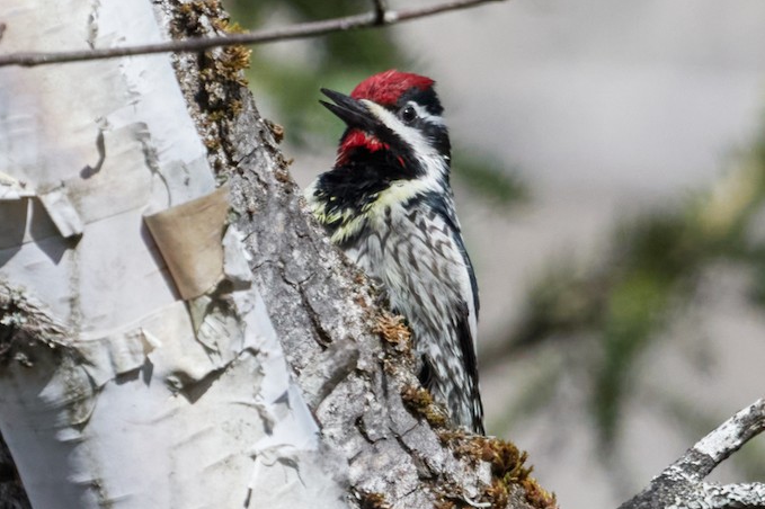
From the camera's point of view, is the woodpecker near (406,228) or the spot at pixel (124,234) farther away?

The woodpecker near (406,228).

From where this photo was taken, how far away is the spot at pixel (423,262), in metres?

Around 0.80 m.

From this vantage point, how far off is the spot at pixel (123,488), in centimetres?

Around 48 cm.

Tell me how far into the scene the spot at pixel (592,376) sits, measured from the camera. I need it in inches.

Around 38 in.

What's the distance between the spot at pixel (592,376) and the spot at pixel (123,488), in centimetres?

Around 52 cm.

